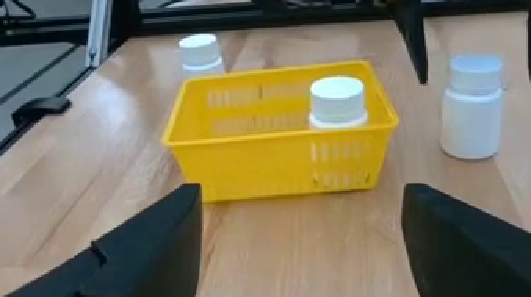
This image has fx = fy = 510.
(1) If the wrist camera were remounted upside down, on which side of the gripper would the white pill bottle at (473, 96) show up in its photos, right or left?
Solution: left
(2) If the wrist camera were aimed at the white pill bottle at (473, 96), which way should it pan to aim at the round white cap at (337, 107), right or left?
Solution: left
